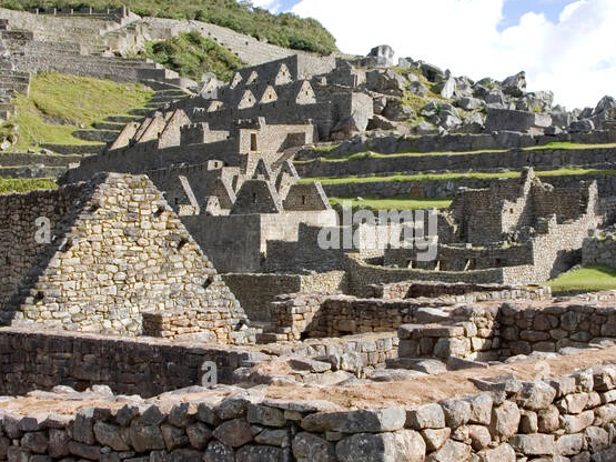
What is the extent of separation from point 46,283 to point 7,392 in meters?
1.41

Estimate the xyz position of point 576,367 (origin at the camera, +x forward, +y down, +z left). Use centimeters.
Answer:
(496, 69, -137)

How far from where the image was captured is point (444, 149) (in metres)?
45.8

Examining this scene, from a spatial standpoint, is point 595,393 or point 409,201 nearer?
point 595,393

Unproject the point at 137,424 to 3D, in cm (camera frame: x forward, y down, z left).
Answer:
(455, 89, 78)

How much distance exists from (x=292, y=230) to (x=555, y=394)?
100 ft

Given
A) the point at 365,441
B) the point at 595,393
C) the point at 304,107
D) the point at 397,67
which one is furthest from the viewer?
the point at 397,67

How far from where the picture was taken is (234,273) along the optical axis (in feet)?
98.6

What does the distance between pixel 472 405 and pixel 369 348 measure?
4279 millimetres

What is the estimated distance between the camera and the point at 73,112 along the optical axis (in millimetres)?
79189

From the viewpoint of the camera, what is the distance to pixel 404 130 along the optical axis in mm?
53906

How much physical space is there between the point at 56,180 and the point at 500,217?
3065 cm

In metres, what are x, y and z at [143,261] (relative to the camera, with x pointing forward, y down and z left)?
(12.32, 0.38, 2.00)

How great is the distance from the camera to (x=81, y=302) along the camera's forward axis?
1166 centimetres

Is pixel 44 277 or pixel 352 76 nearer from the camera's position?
pixel 44 277

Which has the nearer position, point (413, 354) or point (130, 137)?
point (413, 354)

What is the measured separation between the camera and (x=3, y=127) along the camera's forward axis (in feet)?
224

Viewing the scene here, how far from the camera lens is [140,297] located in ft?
40.0

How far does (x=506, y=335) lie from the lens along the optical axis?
8888 millimetres

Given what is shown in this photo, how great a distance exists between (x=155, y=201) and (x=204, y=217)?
2353 cm

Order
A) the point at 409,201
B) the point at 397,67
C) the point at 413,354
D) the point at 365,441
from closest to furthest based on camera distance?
the point at 365,441 → the point at 413,354 → the point at 409,201 → the point at 397,67

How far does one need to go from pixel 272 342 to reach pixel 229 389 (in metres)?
6.31

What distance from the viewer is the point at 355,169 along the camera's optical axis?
151ft
